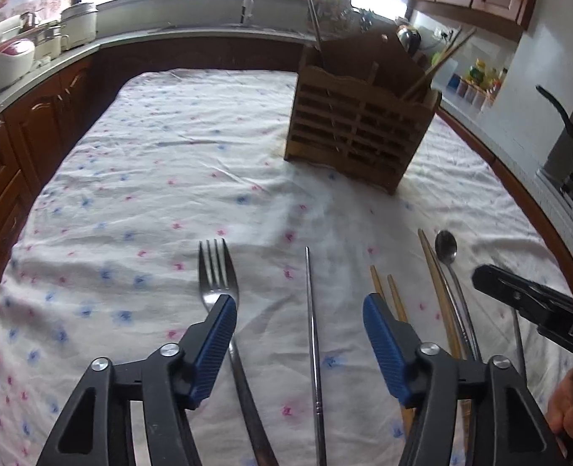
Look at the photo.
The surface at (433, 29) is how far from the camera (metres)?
about 1.154 m
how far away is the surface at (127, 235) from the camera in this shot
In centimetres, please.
about 19.3 cm
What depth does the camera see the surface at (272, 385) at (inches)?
about 5.5 in
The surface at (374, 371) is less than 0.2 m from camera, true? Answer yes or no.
yes
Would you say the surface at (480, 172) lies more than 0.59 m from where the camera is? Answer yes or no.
no
